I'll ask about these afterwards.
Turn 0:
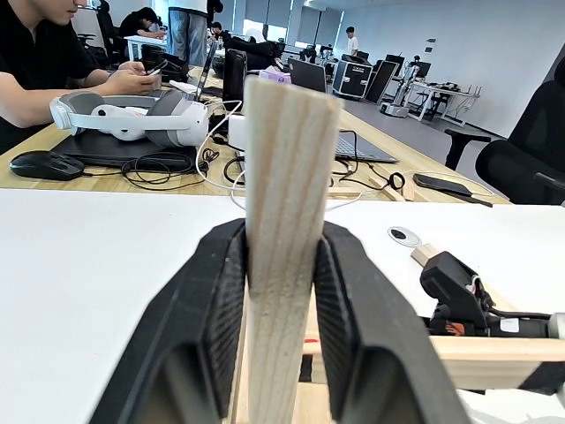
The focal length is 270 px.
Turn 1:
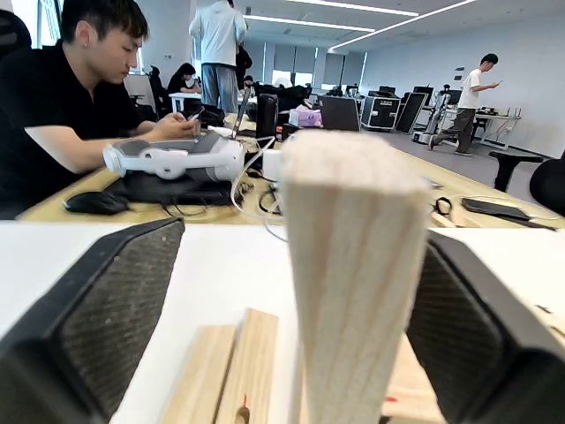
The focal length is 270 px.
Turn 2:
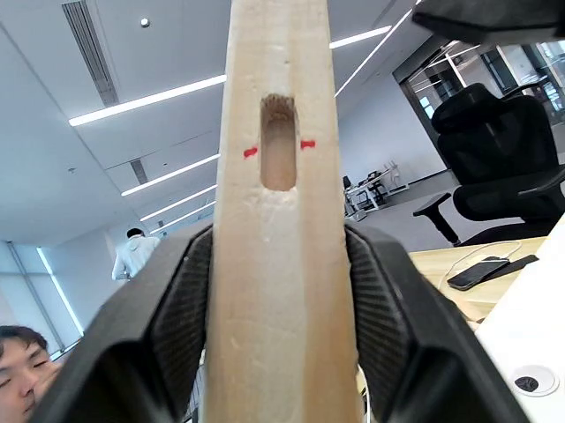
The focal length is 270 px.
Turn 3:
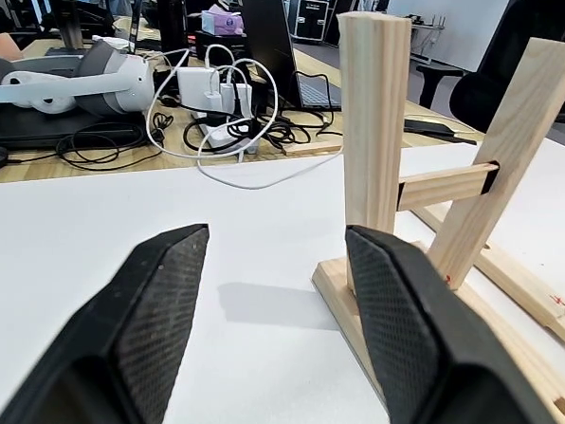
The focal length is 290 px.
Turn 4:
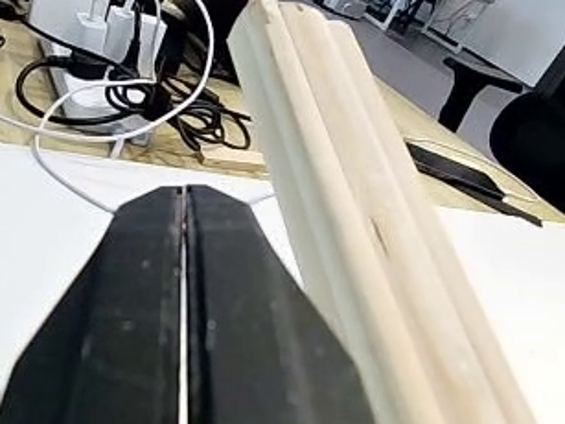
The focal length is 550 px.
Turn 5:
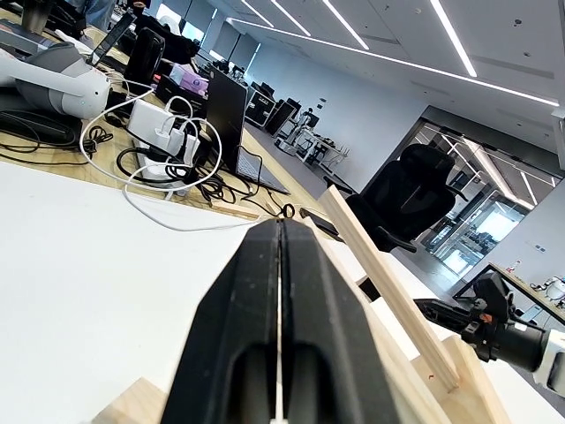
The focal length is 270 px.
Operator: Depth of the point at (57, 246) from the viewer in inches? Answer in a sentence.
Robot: The point at (57, 246) lies at roughly 11.3 in from the camera.
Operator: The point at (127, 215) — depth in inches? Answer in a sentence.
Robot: The distance between the camera and the point at (127, 215) comes out to 15.3 in.
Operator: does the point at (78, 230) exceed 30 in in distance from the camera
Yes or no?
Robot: No
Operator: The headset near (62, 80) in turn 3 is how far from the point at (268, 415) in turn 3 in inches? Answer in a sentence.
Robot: Measured in 3D, the distance from the point at (268, 415) in turn 3 to the headset near (62, 80) in turn 3 is 21.6 in.
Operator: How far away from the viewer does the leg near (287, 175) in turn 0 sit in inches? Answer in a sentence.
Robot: From the lens, the leg near (287, 175) in turn 0 is about 2.9 in away.
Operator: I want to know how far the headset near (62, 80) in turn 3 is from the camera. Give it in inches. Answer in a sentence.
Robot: The depth of the headset near (62, 80) in turn 3 is 17.9 in.
